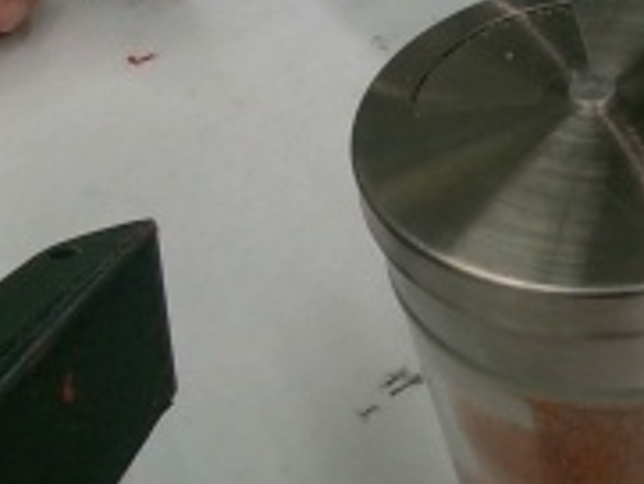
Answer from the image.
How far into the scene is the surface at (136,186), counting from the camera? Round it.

10in.

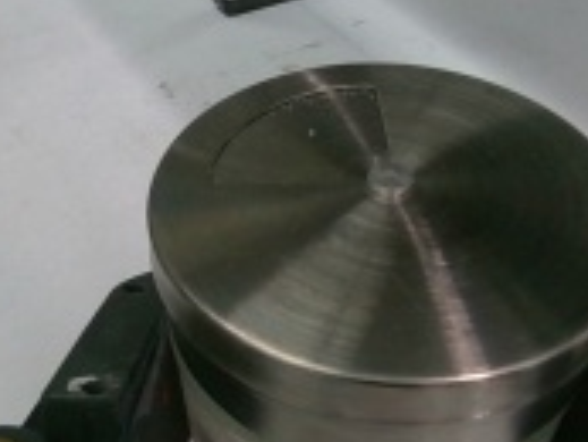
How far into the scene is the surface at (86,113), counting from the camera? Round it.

10in.

